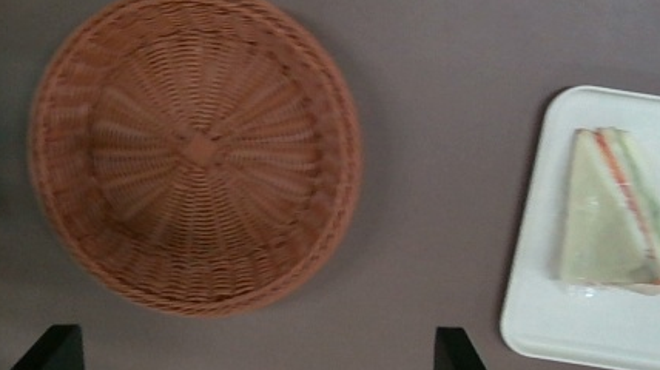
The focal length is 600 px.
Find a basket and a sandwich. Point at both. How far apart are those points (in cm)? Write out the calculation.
Basket: at (196, 150), depth: about 56.2 cm
Sandwich: at (620, 242), depth: about 55.6 cm
Difference in the image plane: about 40.6 cm
Depth difference = 56.2 - 55.6 = 0.6 cm
Total distance = sqrt(difference in the image plane^2 + depth difference^2) = sqrt(40.6^2 + 0.6^2) = 40.6 cm
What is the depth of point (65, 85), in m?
0.527
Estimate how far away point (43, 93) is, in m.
0.520
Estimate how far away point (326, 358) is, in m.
0.596
